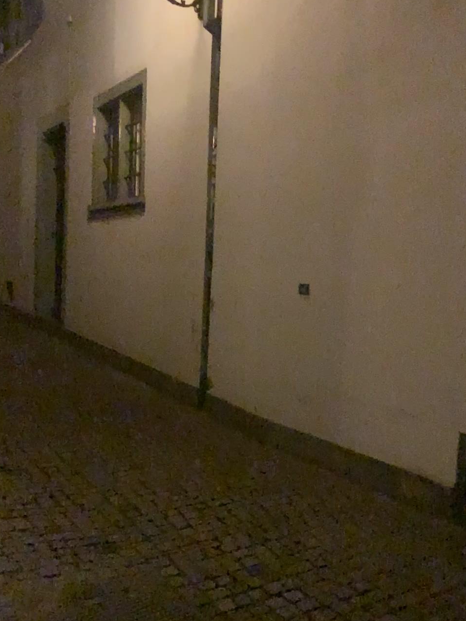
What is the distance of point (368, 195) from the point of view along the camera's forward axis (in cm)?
494

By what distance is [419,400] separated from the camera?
4572 mm

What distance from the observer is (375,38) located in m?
4.86

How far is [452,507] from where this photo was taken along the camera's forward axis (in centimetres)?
435

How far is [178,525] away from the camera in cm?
430

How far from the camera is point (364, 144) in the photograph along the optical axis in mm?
4956

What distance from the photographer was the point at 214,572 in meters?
3.72

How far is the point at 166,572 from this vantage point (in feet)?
12.2

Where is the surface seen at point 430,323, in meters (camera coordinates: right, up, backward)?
(1.15, -0.08, -4.49)

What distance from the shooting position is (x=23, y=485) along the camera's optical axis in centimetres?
476
